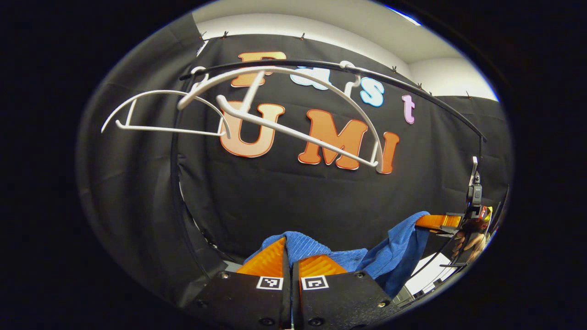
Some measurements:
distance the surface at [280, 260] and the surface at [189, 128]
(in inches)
32.2 inches
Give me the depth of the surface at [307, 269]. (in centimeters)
8.2 centimeters
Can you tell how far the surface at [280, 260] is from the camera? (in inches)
3.7 inches
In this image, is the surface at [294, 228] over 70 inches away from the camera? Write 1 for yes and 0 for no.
0
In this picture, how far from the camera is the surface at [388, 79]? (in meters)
0.181 meters
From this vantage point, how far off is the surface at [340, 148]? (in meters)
0.733 meters
